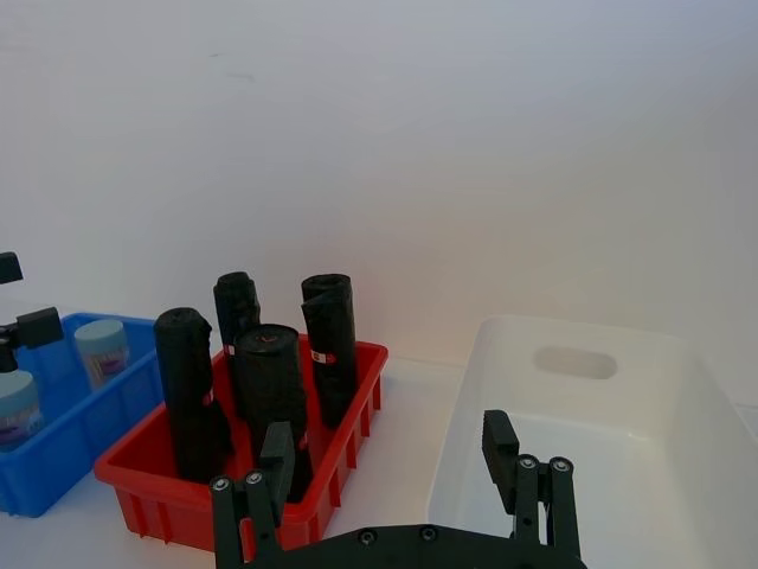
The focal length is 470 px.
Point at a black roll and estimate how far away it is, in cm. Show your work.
Position in the image: (327, 293)
Endpoints: (311, 352), (354, 349)
Apparent span = √((354 - 311)² + (352 - 349)²) = 43 px
Real span ≈ 4.1 cm
Depth = focal length · real span / apparent span = 470 · 4.1 / 43 = 44.8 cm
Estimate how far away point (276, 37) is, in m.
0.52
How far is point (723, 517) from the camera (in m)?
0.32
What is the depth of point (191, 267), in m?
0.67
